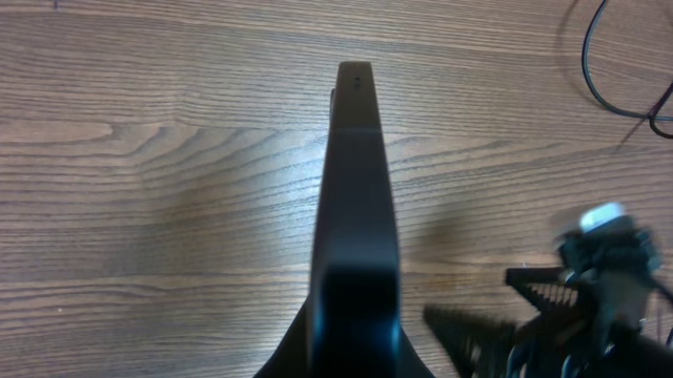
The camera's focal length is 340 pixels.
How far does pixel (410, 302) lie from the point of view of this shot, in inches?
I'd estimate 13.0 in.

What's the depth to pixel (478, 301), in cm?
About 34.7 cm from the camera.

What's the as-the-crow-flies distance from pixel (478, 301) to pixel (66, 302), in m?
Straight line: 0.365 m.

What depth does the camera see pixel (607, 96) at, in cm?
Approximately 39.5 cm.

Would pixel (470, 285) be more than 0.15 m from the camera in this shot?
yes

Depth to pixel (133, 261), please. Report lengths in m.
The depth is 0.273 m.

